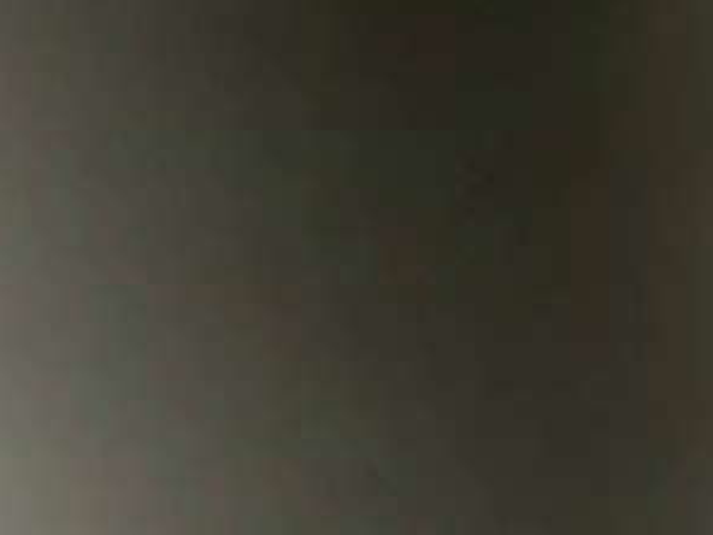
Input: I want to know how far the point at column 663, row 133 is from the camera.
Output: 4.7 cm
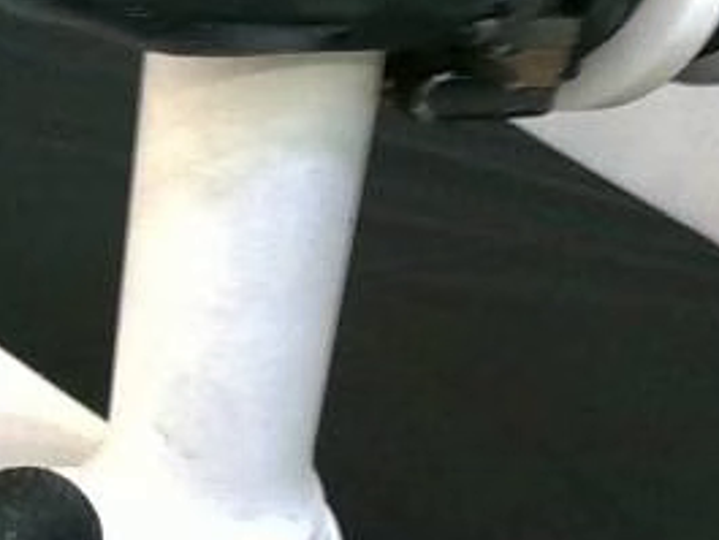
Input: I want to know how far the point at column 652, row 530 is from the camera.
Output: 33.0 cm
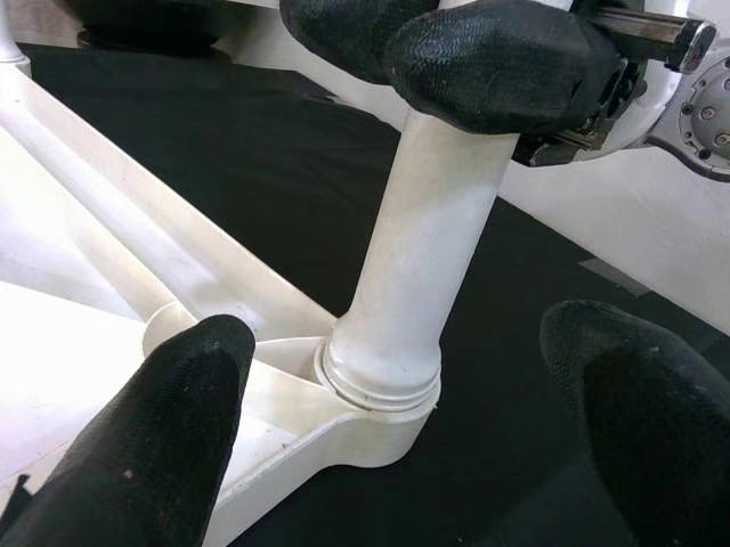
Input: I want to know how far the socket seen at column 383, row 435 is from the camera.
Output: 21.6 cm
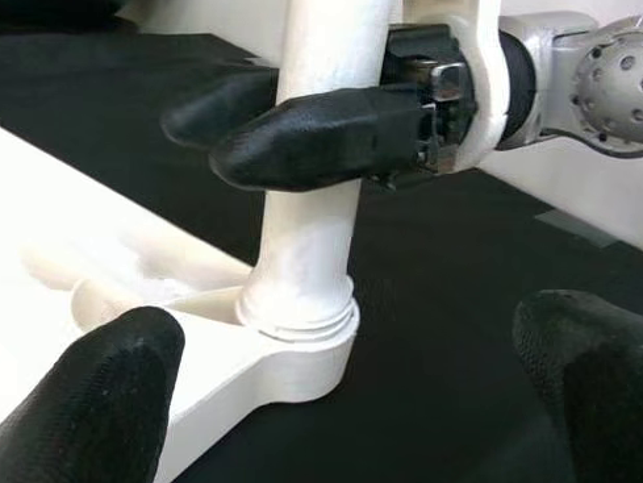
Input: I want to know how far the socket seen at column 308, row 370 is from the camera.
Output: 24.7 cm
